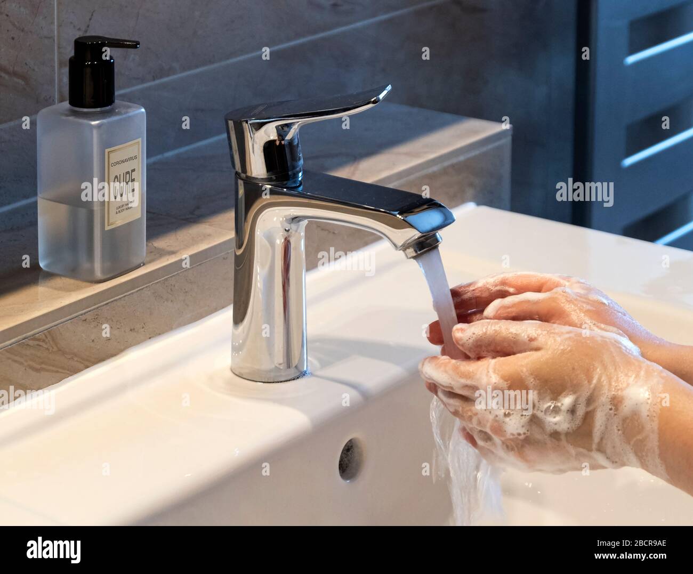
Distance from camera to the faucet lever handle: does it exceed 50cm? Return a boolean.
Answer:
True
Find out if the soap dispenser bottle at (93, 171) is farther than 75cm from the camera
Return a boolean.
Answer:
True
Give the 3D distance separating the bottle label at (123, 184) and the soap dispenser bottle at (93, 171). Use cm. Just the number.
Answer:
2.7
